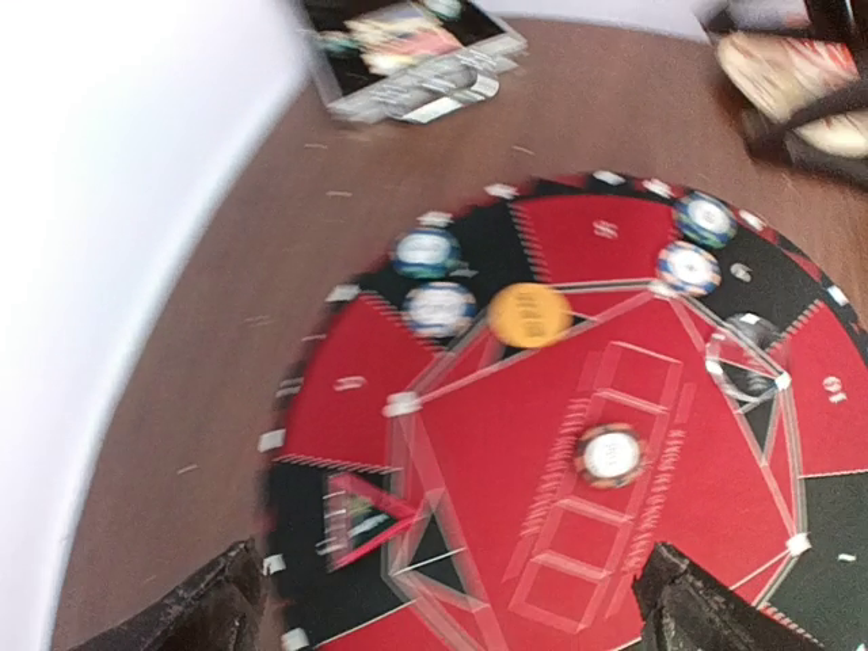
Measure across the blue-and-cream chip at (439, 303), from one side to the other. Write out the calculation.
Physical size ≈ 4.1 cm
Edge pixels: (439, 282), (439, 337)
Apparent size = 337 - 282 = 55 px
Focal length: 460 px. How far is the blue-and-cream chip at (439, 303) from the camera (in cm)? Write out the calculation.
Distance from the camera = focal length × physical size / apparent size = 460 × 4.1 / 55 = 34.3 cm
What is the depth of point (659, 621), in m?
0.08
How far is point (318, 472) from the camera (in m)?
0.31
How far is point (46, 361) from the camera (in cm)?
31.9
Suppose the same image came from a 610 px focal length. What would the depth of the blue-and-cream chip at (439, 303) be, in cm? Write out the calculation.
Distance from the camera = focal length × physical size / apparent size = 610 × 4.1 / 55 = 45.5 cm
